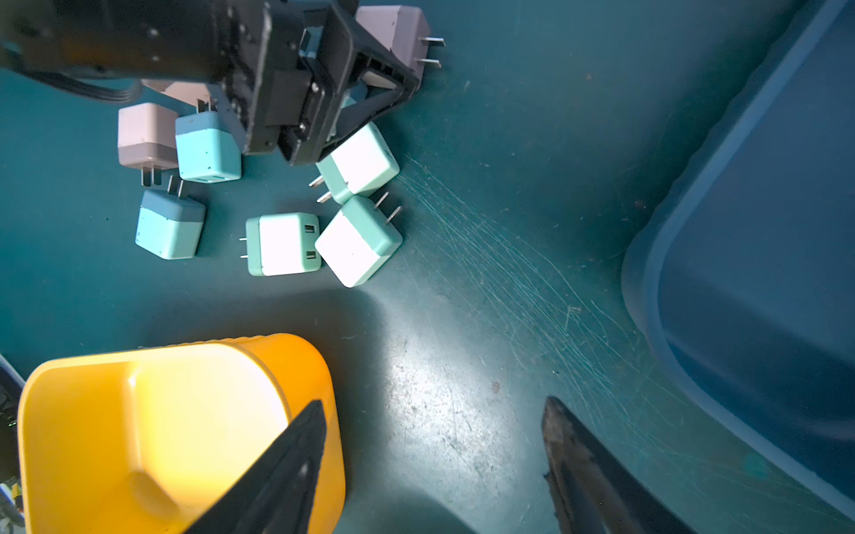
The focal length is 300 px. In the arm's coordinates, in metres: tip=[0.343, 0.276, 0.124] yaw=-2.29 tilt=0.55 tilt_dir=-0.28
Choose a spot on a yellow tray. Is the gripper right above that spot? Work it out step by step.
Yellow tray: at (144, 429)
Where the gripper would land: (470, 339)
Offset right in the image: about -0.302 m
Offset up in the image: about -0.097 m
Image right, in the arm's axes = (cos(yaw), sin(yaw)) = (cos(-2.29), sin(-2.29)) = (-0.659, -0.752)
Image up, in the arm's axes = (-sin(yaw), cos(yaw)) = (0.752, -0.659)
Move = offset right * image right + offset up * image up = -0.302 * (-0.659, -0.752) + (-0.097) * (0.752, -0.659) = (0.126, 0.291) m
Target = tip + move = (0.343, 0.276) + (0.126, 0.291) = (0.469, 0.567) m
Length of the move = sqrt(0.126^2 + 0.291^2) = 0.317 m
Lined up (within 0.02 m)? 0.317 >= 0.02, so no
